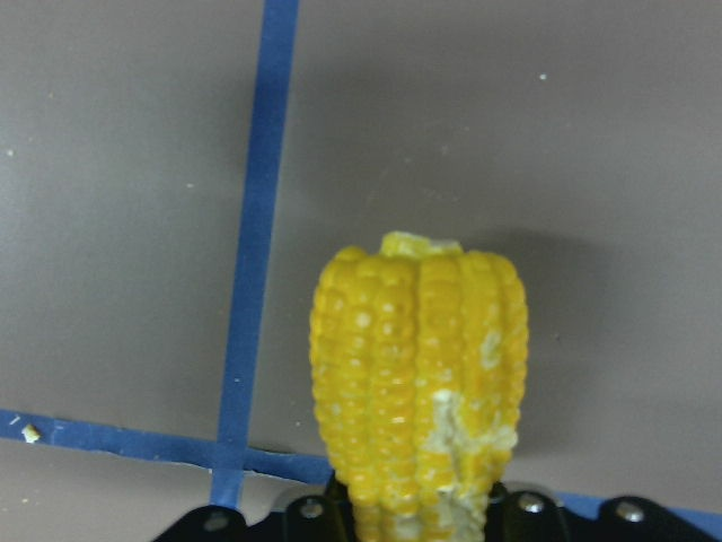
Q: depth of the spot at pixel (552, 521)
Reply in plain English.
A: Somewhere near 10.7cm.
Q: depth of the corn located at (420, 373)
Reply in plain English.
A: Somewhere near 10.7cm.
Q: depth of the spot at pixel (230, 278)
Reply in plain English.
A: Somewhere near 16.6cm.
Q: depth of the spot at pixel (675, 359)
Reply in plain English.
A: Somewhere near 16.7cm.
